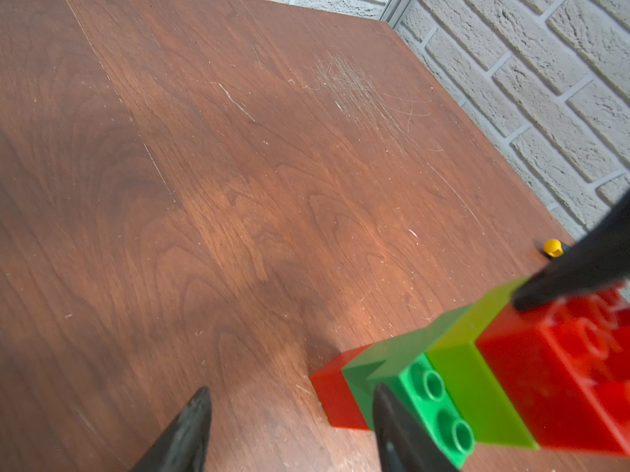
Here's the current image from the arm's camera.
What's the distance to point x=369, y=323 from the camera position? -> 21.3 centimetres
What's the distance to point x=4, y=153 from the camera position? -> 14.8 centimetres
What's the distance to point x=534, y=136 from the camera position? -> 53.4 centimetres
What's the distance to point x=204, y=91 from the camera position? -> 24.9 centimetres
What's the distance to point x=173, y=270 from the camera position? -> 16.2 centimetres
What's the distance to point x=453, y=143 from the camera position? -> 45.5 centimetres
